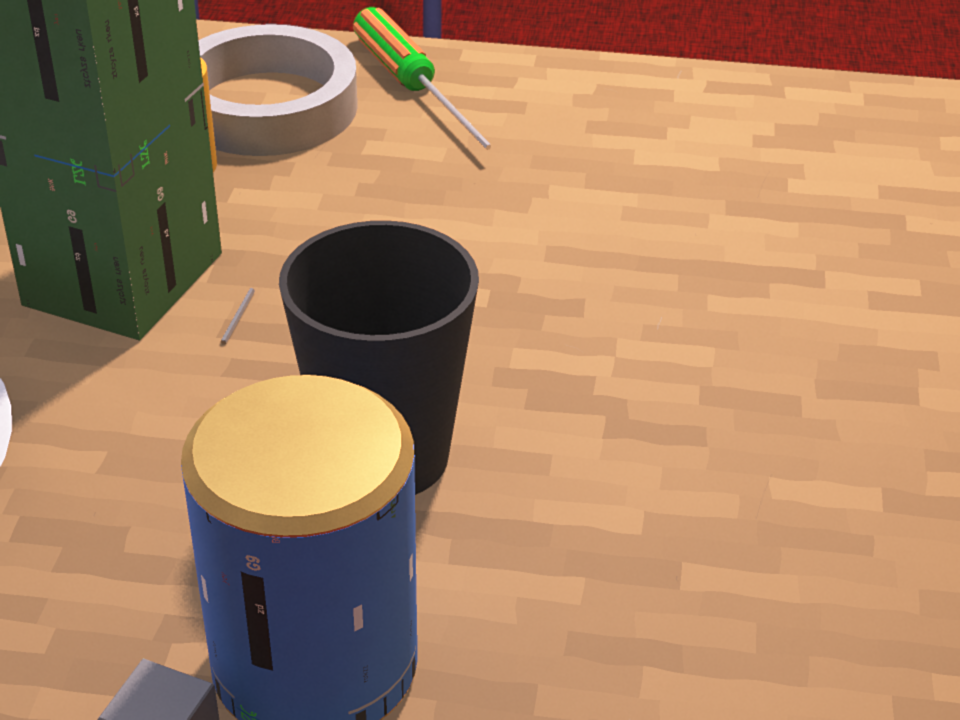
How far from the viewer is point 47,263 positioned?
709mm

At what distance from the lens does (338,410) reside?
51.7 cm

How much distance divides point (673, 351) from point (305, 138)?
0.243 meters

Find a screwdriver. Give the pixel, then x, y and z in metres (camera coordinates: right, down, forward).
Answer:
(403, 59), at (-0.042, -0.166, 0.880)

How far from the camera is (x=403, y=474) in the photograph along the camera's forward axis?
499mm

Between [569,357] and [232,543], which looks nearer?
[232,543]

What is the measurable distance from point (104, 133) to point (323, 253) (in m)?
0.106

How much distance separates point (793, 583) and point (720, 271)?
0.200 m

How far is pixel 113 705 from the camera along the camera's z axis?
0.526 m

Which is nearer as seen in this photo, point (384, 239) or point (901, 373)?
point (384, 239)

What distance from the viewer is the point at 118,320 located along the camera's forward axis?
71.3 cm

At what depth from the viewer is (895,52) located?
2.656m

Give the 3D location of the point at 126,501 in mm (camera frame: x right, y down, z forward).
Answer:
(-142, 57, 639)

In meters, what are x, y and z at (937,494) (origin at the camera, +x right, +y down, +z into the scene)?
(0.186, 0.055, 0.649)

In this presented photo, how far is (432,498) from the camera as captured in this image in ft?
2.108

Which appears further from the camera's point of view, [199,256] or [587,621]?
[199,256]

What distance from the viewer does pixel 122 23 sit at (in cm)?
63.6

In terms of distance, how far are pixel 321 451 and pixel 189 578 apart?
5.24 inches
